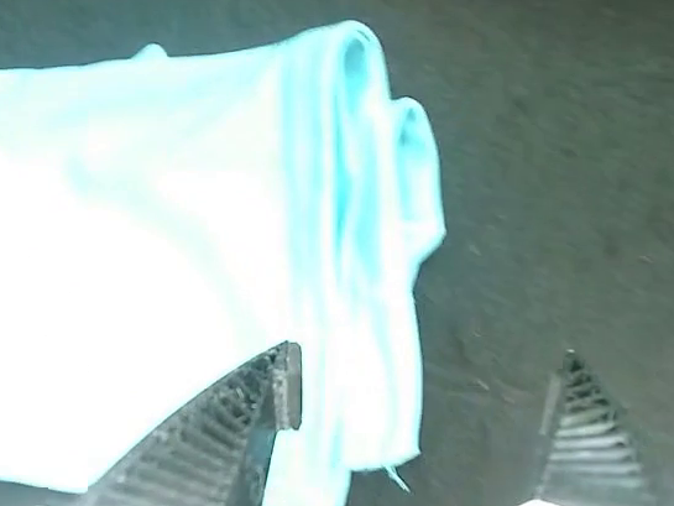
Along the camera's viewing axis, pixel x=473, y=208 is 8.1 inches out.
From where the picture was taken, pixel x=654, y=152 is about 7.8 inches away.
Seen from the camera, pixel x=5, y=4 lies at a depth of 8.8 inches.
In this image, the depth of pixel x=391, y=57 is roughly 8.1 inches.
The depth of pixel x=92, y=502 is 3.1 inches.
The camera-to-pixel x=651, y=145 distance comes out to 7.8 inches.
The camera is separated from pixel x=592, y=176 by 7.9 inches.
